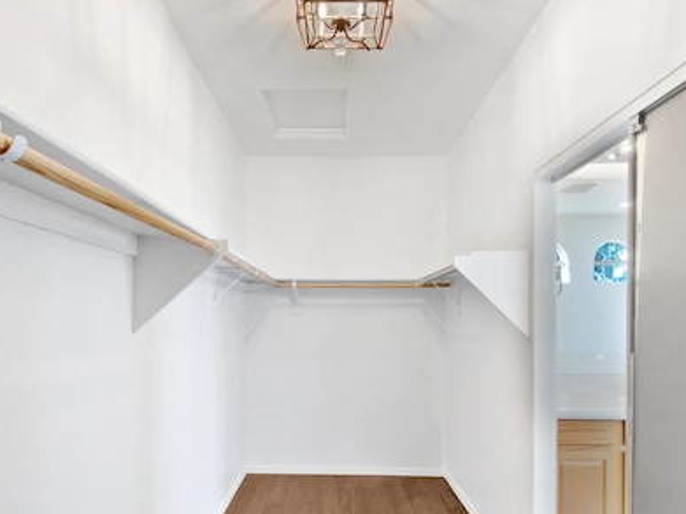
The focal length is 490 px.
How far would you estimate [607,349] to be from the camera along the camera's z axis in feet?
11.6

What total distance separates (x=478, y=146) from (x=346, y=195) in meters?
1.24

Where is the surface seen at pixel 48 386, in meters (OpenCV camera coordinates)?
(-0.77, 0.34, 1.22)

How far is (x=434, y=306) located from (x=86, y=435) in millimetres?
3053

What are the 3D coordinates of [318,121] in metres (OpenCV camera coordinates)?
(-0.18, -0.91, 3.57)

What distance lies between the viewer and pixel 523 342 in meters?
2.34

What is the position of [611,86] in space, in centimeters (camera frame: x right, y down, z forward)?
(87, -54, 172)

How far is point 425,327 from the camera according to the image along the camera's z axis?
4034mm

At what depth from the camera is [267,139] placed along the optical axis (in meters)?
3.76

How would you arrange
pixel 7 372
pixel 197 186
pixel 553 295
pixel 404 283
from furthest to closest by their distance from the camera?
pixel 404 283 → pixel 197 186 → pixel 553 295 → pixel 7 372

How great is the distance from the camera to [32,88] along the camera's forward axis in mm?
1202

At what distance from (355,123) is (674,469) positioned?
2741 mm

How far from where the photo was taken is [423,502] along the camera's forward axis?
3.29 metres

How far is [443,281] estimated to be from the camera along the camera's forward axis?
11.9ft

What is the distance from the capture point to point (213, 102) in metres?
3.06

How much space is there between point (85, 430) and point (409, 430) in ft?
9.82

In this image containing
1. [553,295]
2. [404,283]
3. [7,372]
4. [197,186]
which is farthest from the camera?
[404,283]

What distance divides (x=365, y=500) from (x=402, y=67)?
273 cm

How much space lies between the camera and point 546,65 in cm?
223

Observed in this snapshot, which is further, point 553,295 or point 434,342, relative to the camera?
point 434,342

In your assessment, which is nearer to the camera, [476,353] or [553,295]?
[553,295]

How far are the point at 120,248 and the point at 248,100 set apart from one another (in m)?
1.71

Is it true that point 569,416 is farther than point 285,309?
No
